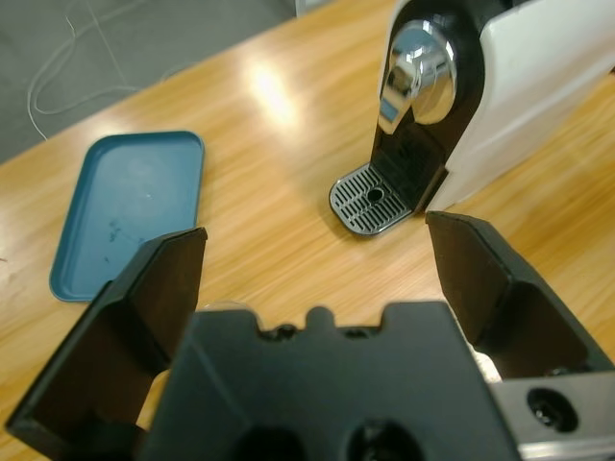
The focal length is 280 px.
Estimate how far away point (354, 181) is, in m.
0.345
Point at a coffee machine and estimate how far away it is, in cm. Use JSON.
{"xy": [481, 76], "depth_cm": 17.5}
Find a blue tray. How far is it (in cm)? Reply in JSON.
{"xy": [137, 187], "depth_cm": 38.9}
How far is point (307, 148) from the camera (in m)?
0.398
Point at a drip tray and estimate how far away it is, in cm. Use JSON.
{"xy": [368, 206], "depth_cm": 33.4}
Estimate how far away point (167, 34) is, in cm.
164.6
